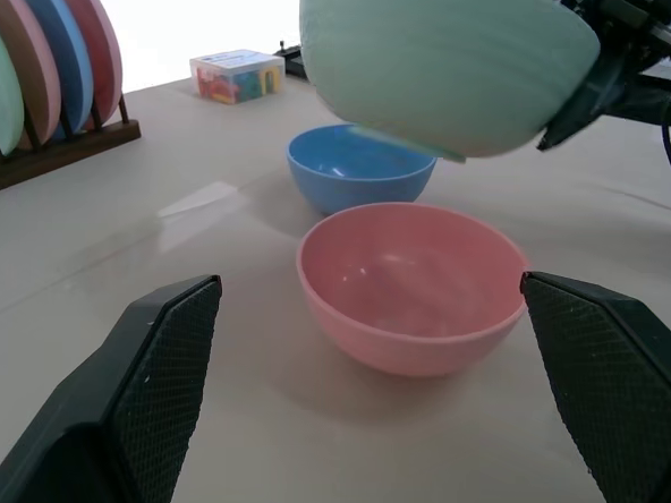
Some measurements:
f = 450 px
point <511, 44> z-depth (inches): 7.0
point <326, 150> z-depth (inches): 17.3
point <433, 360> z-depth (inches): 8.2
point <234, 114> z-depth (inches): 25.9
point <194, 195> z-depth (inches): 17.3
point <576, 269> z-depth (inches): 13.1
